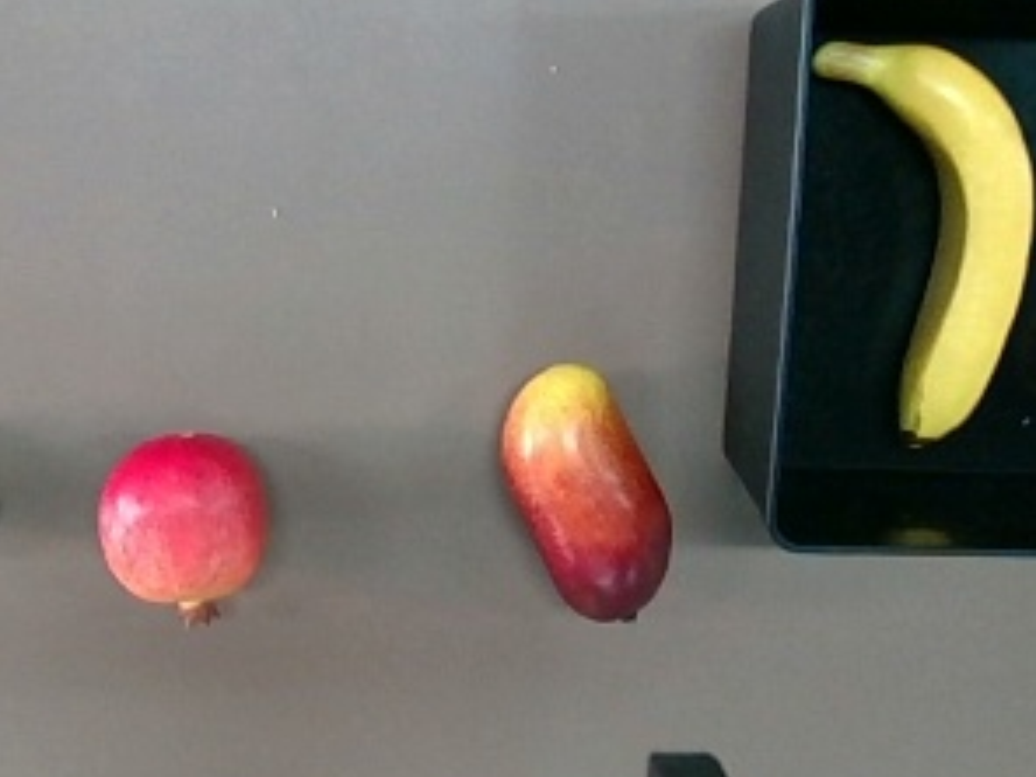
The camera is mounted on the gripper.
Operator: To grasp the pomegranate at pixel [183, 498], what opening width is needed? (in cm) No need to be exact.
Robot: 8 cm
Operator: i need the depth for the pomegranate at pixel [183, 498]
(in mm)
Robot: 598 mm
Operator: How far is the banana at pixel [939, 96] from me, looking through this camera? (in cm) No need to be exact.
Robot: 60 cm
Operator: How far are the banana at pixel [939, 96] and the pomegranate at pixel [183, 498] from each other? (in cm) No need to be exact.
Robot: 38 cm
